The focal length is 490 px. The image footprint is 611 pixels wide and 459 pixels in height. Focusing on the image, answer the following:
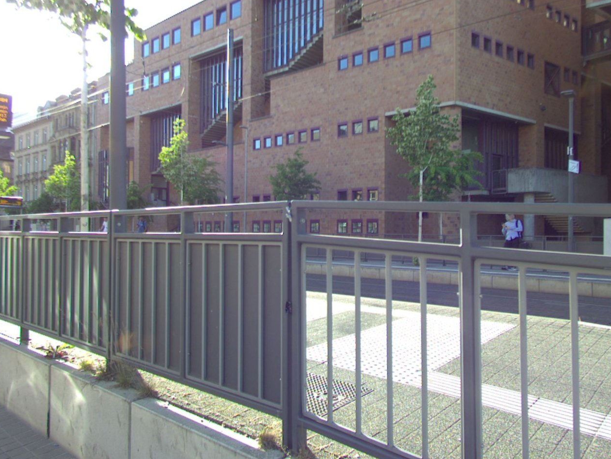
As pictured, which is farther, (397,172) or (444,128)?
(397,172)

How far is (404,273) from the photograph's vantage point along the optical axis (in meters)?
12.6

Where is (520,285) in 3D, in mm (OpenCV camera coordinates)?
(4732, 1182, 10757)

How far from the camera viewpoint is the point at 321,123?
3370cm

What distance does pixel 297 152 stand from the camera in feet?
103

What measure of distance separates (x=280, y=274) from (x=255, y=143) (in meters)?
25.2

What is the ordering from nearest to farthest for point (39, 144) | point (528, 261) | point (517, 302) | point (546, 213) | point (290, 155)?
point (517, 302) < point (528, 261) < point (546, 213) < point (290, 155) < point (39, 144)

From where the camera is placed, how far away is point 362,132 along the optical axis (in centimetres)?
3145

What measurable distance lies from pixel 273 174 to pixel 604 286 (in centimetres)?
2887

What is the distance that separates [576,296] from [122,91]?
31.7 ft

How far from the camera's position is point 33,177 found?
67590mm

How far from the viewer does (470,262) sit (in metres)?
14.6

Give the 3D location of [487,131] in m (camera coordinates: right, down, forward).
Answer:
(11.80, -6.16, 31.52)

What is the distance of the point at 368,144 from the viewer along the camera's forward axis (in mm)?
31188

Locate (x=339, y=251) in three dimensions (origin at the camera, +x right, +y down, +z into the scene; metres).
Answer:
(1.23, 0.75, 17.60)

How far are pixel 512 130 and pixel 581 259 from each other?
75.5ft

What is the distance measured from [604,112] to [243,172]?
3088cm

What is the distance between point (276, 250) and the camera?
19.5 metres

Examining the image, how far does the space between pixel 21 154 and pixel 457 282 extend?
247ft

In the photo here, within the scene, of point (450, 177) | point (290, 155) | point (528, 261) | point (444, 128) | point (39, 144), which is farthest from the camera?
point (39, 144)

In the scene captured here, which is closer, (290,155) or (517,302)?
(517,302)

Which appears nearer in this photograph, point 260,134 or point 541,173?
point 541,173

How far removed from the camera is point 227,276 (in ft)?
47.2
